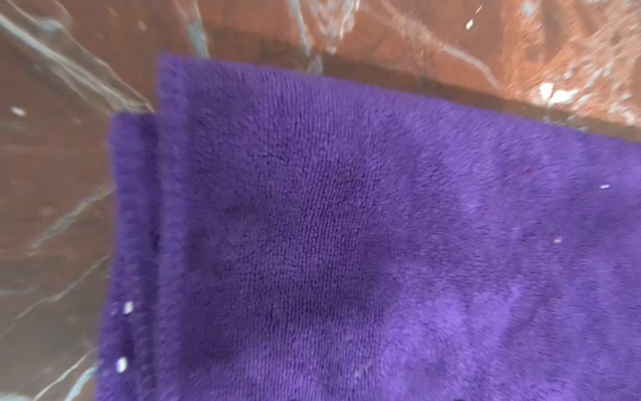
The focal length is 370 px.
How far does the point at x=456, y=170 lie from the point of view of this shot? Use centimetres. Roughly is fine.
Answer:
roughly 12 cm
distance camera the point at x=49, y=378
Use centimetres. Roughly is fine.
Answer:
roughly 12 cm
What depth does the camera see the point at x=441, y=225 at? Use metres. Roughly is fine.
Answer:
roughly 0.12 m
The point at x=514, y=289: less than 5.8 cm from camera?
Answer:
no
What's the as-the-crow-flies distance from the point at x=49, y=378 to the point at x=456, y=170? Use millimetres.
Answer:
roughly 135 mm
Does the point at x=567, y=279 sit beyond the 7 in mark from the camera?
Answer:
no
